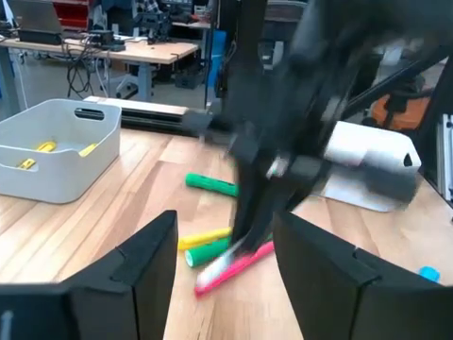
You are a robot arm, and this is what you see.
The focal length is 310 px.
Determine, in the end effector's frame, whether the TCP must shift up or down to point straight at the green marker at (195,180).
Move the gripper down.
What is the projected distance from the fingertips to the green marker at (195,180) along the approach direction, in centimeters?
Roughly 33.4 cm ahead of the tips.
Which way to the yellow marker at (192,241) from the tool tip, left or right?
left
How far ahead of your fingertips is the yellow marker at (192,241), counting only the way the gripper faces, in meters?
Close to 0.215 m.
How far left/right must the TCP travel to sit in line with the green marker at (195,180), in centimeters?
About 1.7 cm to the left.
